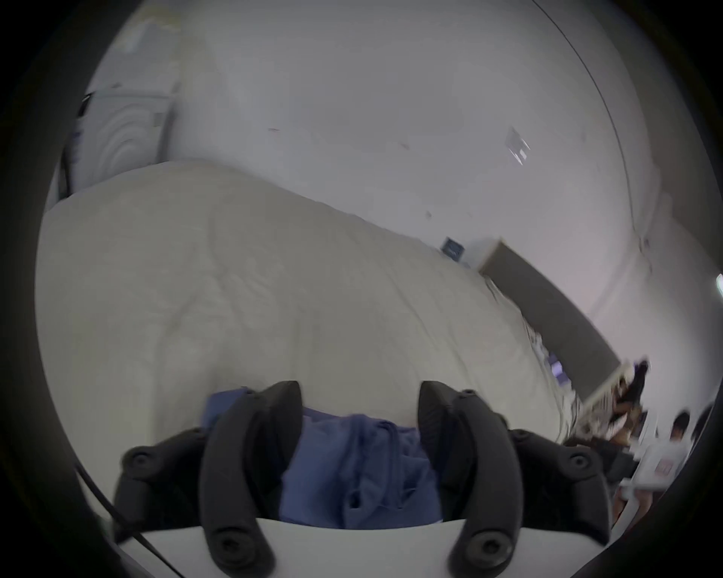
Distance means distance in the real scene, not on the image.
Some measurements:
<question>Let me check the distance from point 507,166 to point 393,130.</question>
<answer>32.9 in</answer>
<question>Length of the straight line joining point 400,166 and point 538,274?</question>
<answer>40.3 in</answer>
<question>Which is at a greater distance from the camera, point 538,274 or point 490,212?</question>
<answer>point 490,212</answer>
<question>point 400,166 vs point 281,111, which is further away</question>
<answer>point 400,166</answer>
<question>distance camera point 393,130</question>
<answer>35.7 in</answer>
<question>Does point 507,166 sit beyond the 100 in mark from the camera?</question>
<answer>no</answer>
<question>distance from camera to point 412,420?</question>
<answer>10.8 in</answer>
